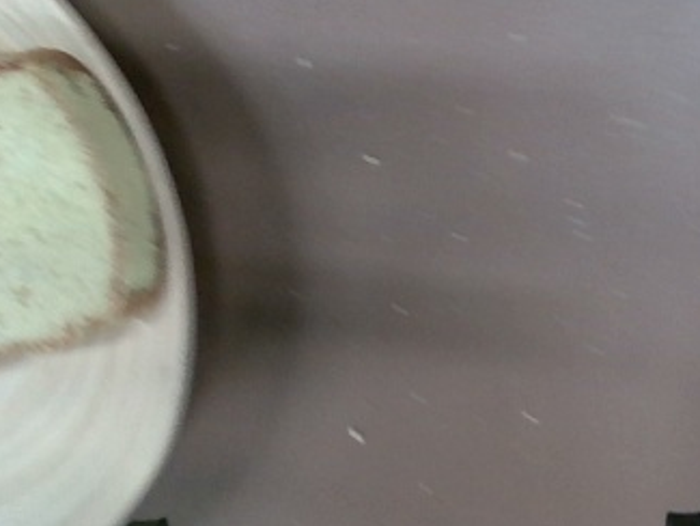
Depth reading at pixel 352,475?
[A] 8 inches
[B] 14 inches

B

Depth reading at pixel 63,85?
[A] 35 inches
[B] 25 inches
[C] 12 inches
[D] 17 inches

C

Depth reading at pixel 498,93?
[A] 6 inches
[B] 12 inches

B

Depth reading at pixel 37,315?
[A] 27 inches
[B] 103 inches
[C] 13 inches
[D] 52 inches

C

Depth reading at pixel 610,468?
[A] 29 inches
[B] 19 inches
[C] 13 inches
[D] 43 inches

C

